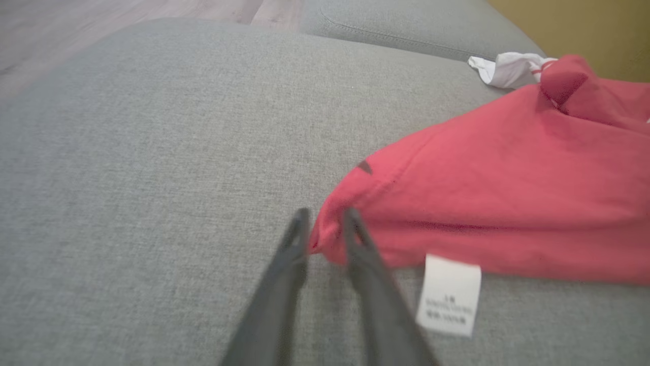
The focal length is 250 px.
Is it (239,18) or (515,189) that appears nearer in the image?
(515,189)

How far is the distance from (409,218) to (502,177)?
0.06m

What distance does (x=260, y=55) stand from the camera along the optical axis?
0.23 m

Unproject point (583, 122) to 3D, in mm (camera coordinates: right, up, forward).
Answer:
(170, 48, 155)

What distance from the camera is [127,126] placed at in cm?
15.2

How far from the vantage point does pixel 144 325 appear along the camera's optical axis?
0.09m

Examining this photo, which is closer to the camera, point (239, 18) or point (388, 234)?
point (388, 234)

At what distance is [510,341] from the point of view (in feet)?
0.36

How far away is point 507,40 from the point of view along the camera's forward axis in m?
0.49

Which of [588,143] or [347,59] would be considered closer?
[588,143]

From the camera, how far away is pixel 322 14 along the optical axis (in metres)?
0.46

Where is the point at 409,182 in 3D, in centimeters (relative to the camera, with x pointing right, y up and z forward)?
(3.9, 0.5, 11.4)

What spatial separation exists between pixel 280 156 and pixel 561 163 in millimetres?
171

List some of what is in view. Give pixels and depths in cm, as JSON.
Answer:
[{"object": "garment", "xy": [508, 193], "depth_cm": 12.3}, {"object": "label", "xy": [449, 295], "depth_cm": 11.5}]

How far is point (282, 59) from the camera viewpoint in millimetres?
229

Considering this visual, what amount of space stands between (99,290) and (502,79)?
0.35 metres

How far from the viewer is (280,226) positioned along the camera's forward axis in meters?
0.12
